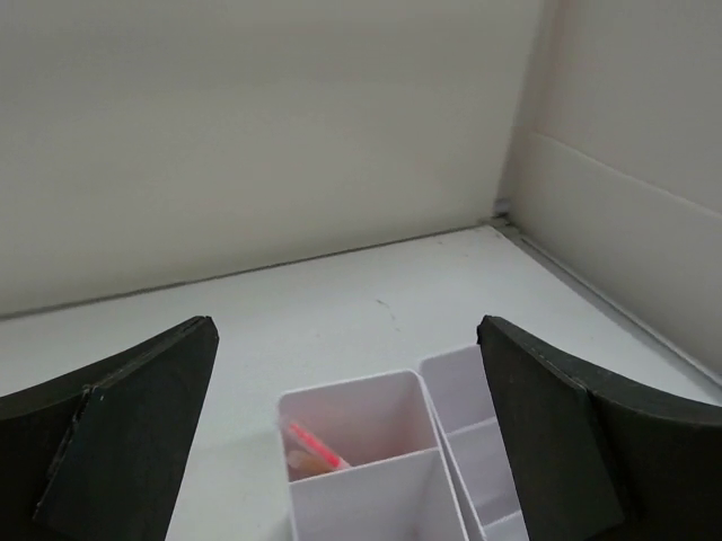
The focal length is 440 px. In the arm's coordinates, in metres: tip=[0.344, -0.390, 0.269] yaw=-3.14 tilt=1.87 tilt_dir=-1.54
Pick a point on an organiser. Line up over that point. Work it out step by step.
Organiser: pixel (395, 495)
Going straight down, the gripper lands: below the picture
Gap right in the picture ≈ 0.036 m
Gap up in the picture ≈ 0.043 m
Picture right, in the arm's axes = (cos(yaw), sin(yaw)) = (cos(-3.14), sin(-3.14)) = (-1.000, -0.002)
Picture up, in the arm's axes = (-sin(yaw), cos(yaw)) = (0.002, -1.000)
Move = gap right × picture right + gap up × picture up = 0.036 × (-1.000, -0.002) + 0.043 × (0.002, -1.000) = (-0.036, -0.043) m
New position = tip + move = (0.344, -0.390) + (-0.036, -0.043) = (0.308, -0.433) m
Distance to move = √((-0.036)² + (-0.043)²) = 0.056 m
Lined up before moving (within 0.02 m)? 0.056 ≥ 0.02, so no
